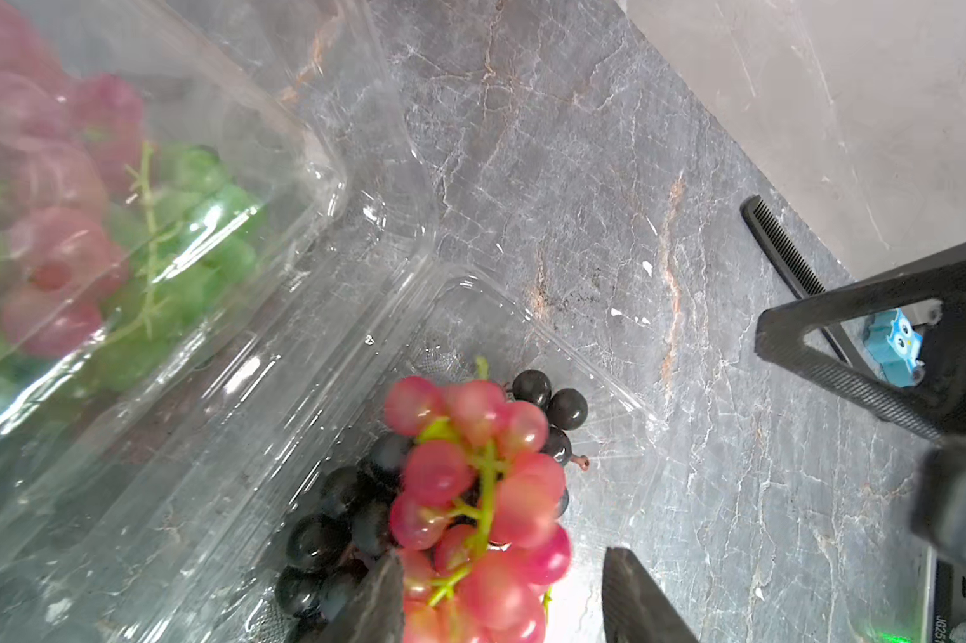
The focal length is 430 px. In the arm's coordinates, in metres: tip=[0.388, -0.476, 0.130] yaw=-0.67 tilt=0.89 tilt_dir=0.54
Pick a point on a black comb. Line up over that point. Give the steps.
Black comb: at (771, 237)
Going straight down, the gripper lands at: (462, 566)
Error right in the picture ≈ 0.287 m
Error up in the picture ≈ 0.214 m
Picture right, in the arm's axes = (cos(yaw), sin(yaw)) = (cos(-0.67), sin(-0.67)) = (0.784, -0.621)
Picture up, in the arm's axes = (-sin(yaw), cos(yaw)) = (0.621, 0.784)
Move = error right × picture right + error up × picture up = 0.287 × (0.784, -0.621) + 0.214 × (0.621, 0.784) = (0.358, -0.010) m
New position = tip + move = (0.388, -0.476) + (0.358, -0.010) = (0.746, -0.486) m
Distance to move = √(0.358² + (-0.010)²) = 0.358 m
Lined up to begin with (within 0.02 m)? 0.358 ≥ 0.02, so no
